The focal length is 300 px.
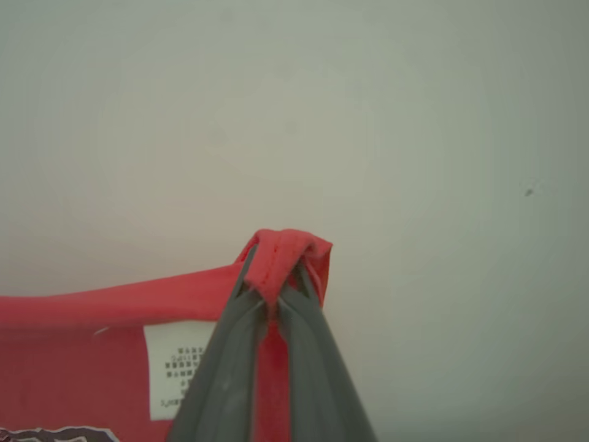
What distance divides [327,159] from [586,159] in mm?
216

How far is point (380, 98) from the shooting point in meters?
0.24

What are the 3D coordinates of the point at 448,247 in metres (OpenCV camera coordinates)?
(0.140, 0.024, 0.277)

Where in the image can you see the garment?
(44, 350)

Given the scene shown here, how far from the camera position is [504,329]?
1.003 feet

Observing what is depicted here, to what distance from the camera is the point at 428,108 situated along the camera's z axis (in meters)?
0.24

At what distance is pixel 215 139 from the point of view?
24.8cm

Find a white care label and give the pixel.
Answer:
(175, 369)

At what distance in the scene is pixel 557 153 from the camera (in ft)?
0.83

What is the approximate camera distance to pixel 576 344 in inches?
12.56

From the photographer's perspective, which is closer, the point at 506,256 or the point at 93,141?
the point at 93,141

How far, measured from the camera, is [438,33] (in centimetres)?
22.6

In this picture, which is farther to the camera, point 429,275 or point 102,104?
point 429,275

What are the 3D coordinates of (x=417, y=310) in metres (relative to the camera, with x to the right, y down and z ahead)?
(0.122, 0.089, 0.297)

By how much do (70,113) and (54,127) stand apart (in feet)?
0.06

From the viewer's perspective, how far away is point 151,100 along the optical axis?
0.785 feet

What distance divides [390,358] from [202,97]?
12.18 inches

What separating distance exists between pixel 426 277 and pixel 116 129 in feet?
0.99
